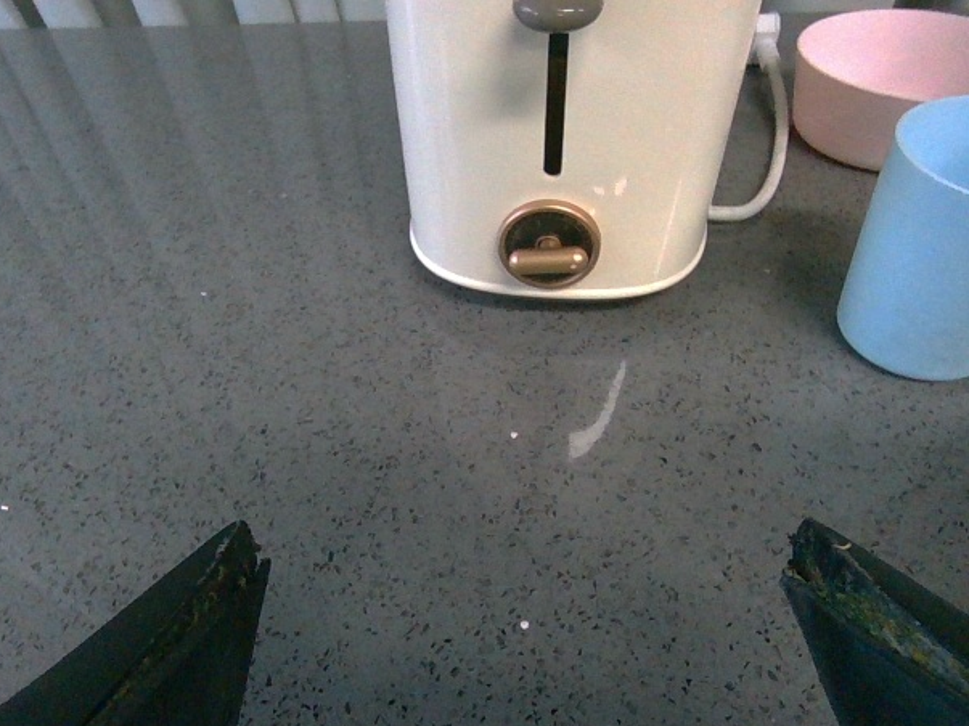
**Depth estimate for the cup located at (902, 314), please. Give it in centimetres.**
About 23 cm.

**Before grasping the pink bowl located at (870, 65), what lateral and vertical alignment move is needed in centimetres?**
About 24 cm right and 5 cm up.

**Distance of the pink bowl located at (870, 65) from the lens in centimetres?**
It's about 39 cm away.

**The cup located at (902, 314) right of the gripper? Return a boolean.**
true

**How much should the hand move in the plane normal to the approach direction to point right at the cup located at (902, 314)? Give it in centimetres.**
You'd move 16 cm right and 2 cm down.

